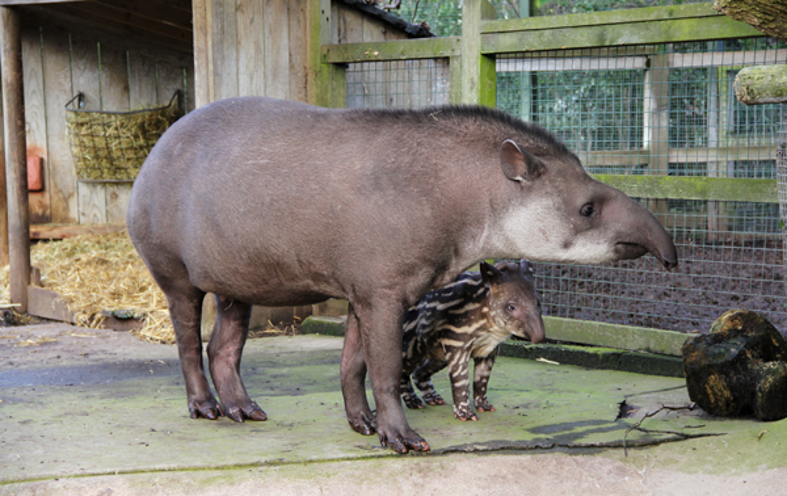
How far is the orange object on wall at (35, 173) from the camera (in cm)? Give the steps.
Opposite edges: (34, 155), (35, 191)
True span ≈ 39.2 cm
Span in the image = √((35 − 34)² + (191 − 155)²) = 36 px
Focal length ≈ 830 px
Depth = focal length × true span ÷ span in the image = 830 × 39.2 ÷ 36 = 903.8 cm
